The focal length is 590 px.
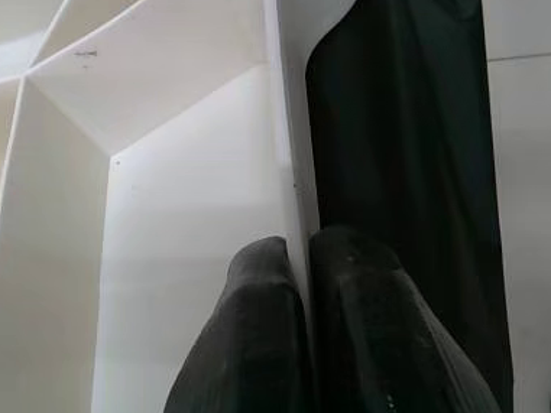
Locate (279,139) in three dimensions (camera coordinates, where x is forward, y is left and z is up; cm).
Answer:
(9.7, -0.1, 1.1)

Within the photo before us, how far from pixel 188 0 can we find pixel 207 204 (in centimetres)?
4.6

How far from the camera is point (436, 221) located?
0.385ft

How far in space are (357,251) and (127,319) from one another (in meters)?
0.073

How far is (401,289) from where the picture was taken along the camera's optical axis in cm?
7.1

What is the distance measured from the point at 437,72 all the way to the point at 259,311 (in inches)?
3.06

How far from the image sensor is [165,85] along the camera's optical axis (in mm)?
146

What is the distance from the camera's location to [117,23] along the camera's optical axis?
132 millimetres

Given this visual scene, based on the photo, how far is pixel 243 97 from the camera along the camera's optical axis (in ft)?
0.474

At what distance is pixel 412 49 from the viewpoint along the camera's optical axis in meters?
0.129

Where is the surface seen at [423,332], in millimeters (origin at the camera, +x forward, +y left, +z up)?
(65, -16, -14)

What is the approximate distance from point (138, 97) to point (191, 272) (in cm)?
4.8

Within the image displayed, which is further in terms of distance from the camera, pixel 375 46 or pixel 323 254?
pixel 375 46

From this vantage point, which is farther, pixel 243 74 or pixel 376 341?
pixel 243 74

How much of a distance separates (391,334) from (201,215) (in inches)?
3.15

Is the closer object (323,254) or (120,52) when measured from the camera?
(323,254)

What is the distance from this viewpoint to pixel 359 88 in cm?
13.0

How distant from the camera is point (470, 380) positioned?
0.063 meters

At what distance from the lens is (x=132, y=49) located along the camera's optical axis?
137 mm

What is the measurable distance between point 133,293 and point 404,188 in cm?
6.6

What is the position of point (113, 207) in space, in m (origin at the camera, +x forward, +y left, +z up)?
(0.150, 0.042, 0.000)
